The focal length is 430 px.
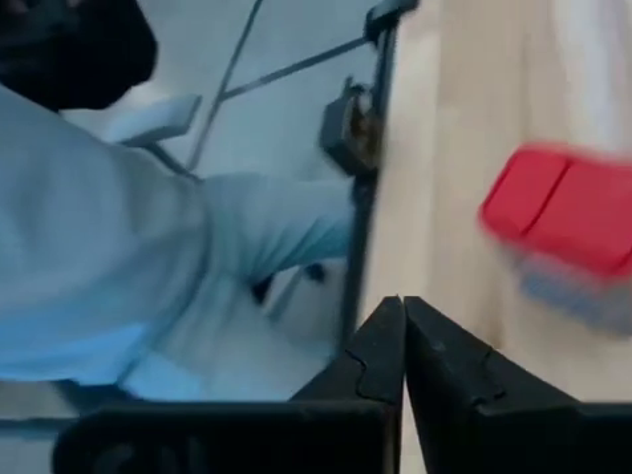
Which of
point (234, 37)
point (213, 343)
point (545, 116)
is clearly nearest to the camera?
point (545, 116)

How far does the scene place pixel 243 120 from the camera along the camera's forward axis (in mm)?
2283

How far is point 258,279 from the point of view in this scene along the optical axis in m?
0.832

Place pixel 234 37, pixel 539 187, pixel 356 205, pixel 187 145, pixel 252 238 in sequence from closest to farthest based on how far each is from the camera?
1. pixel 539 187
2. pixel 356 205
3. pixel 252 238
4. pixel 187 145
5. pixel 234 37

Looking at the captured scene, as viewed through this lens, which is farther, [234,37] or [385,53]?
[234,37]

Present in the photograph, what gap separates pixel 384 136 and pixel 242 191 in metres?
0.509

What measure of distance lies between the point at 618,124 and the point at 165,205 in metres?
0.662

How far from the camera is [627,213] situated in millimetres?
143

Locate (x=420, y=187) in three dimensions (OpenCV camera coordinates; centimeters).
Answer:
(7.7, -3.6, 31.0)

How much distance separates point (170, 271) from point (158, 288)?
0.107 feet

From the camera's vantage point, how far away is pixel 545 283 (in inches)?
8.06

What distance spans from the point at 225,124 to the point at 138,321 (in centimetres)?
185.6

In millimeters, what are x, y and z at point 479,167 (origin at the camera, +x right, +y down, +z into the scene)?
(113, -48, 287)

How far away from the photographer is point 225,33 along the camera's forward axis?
2.939m

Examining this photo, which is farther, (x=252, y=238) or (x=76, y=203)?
(x=252, y=238)

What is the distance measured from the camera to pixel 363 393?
5.9 centimetres

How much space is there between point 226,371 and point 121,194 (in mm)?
317

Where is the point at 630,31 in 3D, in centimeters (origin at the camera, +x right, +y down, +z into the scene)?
(20.9, -13.8, 26.7)

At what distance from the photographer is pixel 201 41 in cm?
309.1

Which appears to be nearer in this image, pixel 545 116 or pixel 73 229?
pixel 545 116

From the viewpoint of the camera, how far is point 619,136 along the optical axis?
0.786 ft

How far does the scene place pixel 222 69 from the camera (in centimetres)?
270.6

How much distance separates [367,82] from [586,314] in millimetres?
288
